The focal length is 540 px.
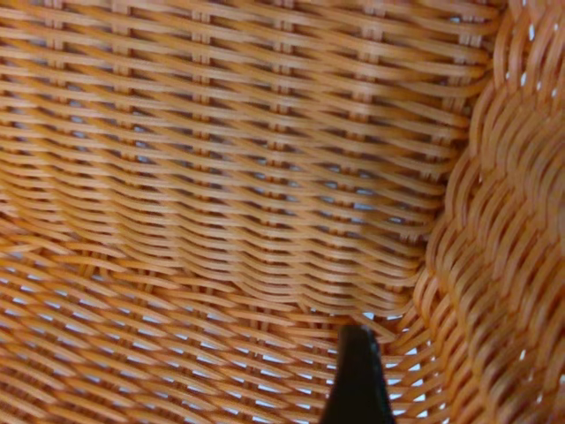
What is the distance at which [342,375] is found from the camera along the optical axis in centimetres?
10.0

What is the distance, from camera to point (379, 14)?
15.2 cm

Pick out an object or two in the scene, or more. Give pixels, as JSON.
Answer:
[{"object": "brown weave", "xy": [221, 177]}]

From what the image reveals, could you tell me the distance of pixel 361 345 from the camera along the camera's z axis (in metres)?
0.11
